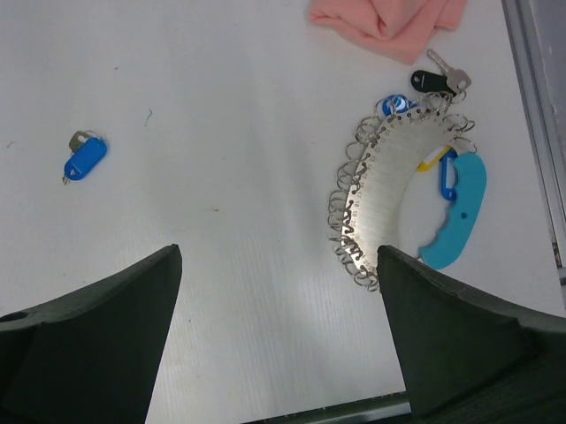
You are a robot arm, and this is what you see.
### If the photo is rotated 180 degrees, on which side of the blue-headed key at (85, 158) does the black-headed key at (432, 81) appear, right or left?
Left

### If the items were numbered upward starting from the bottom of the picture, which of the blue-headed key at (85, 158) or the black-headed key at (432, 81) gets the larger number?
The black-headed key

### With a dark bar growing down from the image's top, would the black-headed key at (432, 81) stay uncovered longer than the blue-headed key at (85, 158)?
No

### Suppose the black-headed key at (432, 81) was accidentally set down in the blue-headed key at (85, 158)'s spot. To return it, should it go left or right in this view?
Right

